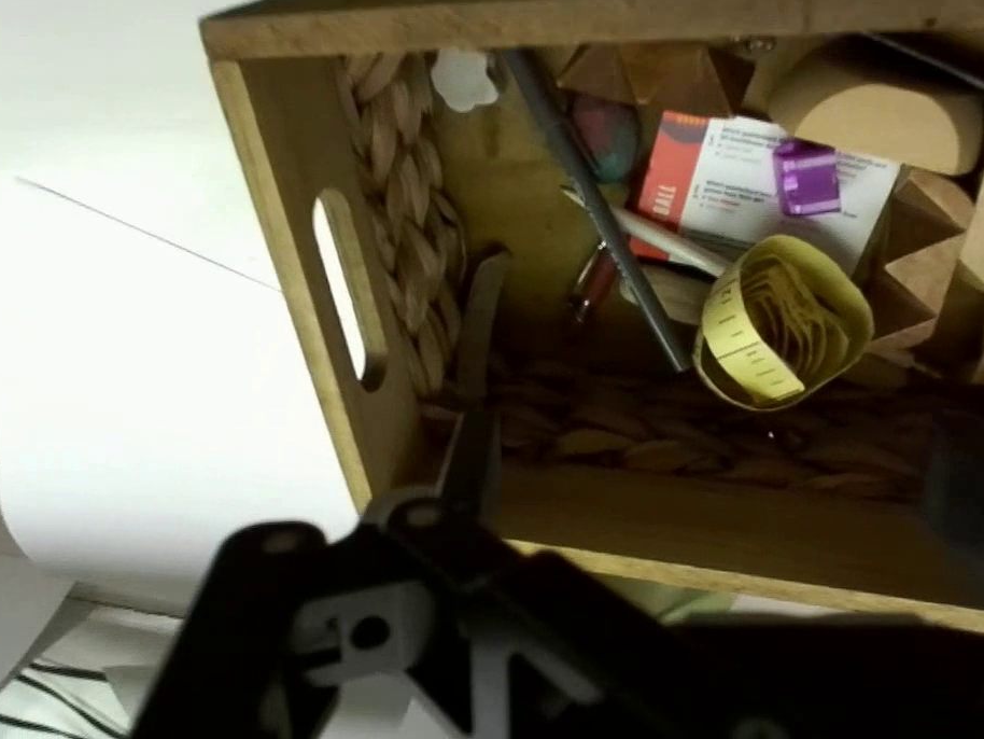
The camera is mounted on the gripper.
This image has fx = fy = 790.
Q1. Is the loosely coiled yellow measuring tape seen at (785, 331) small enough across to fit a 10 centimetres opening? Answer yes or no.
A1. yes

